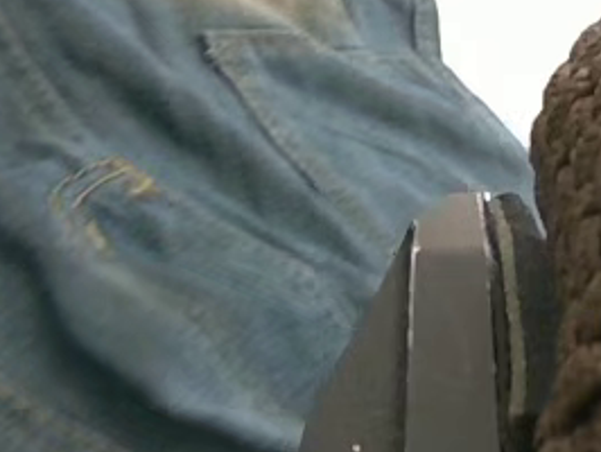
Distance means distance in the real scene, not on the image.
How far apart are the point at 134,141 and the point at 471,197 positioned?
0.201 m

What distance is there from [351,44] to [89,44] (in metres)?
0.155

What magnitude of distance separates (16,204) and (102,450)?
0.072 m

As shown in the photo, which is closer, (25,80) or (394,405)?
(394,405)

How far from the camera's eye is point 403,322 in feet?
0.234

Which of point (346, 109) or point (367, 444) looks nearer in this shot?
point (367, 444)

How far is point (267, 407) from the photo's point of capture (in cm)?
21.9

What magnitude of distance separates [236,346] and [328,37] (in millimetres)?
216

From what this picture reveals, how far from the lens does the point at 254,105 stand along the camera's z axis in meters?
0.338

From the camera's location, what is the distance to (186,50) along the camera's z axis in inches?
13.25

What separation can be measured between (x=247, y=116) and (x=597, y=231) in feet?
0.904

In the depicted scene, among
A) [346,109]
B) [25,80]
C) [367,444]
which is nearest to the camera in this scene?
[367,444]

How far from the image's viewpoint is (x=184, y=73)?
0.324 m

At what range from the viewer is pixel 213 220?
261 millimetres

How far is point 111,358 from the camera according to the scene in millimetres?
212

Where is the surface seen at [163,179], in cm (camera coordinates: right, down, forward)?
(-3.9, -1.4, 26.8)

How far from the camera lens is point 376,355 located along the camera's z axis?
0.227ft

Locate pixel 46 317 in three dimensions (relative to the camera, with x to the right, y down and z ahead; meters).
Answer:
(-0.056, 0.021, 0.214)

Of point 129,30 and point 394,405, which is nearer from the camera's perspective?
point 394,405

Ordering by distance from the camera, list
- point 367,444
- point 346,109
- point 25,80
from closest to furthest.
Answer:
point 367,444
point 25,80
point 346,109

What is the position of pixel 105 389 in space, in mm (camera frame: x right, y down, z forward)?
(-42, 36, 205)

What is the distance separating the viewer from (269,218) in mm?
278

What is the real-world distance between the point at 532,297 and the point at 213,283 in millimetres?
177
